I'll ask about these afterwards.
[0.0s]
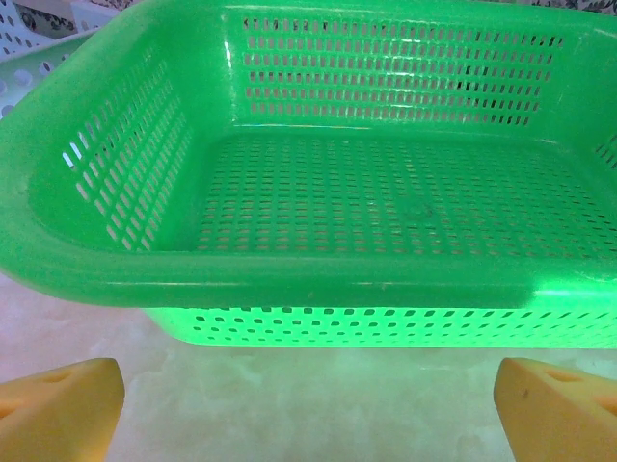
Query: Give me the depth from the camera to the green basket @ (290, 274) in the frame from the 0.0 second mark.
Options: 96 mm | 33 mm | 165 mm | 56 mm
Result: 96 mm
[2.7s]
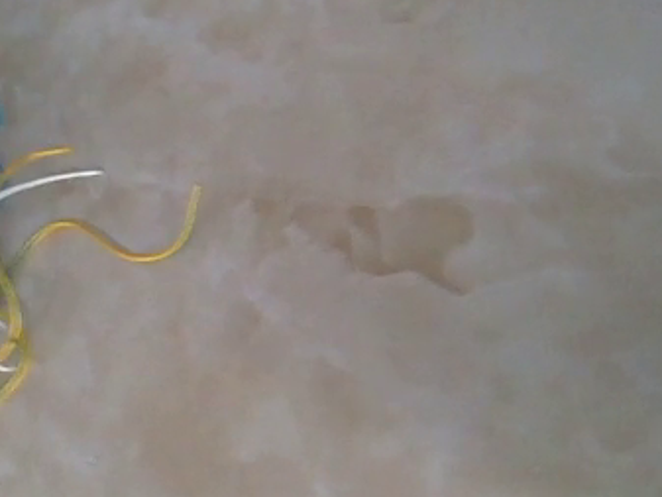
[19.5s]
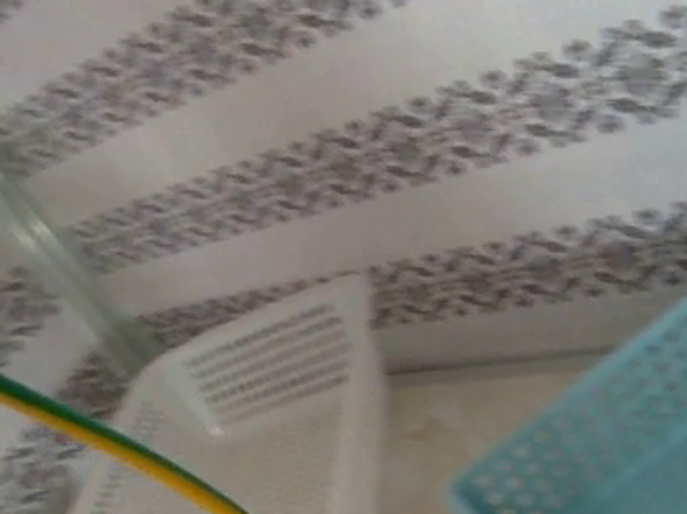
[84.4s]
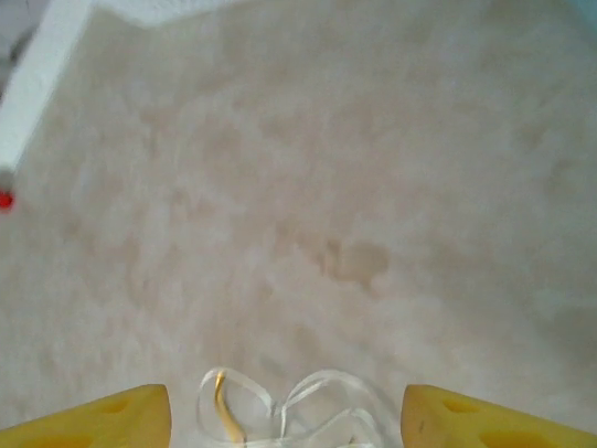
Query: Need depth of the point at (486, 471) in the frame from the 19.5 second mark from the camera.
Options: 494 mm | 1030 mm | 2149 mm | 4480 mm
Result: 494 mm
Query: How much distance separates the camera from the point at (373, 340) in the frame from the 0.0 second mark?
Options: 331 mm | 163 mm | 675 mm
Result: 163 mm
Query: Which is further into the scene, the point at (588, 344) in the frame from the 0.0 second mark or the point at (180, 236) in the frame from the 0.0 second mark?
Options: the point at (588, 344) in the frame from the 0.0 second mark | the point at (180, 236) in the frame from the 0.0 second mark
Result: the point at (180, 236) in the frame from the 0.0 second mark
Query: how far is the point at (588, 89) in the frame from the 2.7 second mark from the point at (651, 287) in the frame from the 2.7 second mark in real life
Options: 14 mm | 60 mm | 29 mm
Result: 60 mm
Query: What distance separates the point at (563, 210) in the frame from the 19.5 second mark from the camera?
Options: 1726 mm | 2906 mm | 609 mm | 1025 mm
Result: 609 mm
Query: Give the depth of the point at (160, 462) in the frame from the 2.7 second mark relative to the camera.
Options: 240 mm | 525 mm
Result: 240 mm
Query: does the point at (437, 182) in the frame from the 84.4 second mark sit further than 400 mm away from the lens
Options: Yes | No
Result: No
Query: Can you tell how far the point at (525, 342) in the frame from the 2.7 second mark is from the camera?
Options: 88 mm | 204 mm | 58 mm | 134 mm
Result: 204 mm
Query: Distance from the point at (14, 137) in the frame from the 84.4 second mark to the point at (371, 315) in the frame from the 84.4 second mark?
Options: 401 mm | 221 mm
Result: 401 mm
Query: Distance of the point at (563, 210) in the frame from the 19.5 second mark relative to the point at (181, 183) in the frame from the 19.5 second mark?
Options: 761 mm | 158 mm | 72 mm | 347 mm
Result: 347 mm
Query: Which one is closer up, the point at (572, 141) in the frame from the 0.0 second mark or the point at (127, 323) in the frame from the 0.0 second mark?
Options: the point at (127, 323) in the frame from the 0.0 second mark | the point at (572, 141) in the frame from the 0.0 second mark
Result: the point at (127, 323) in the frame from the 0.0 second mark
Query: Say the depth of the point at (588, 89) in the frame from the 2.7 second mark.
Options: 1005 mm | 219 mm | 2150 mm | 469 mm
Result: 219 mm
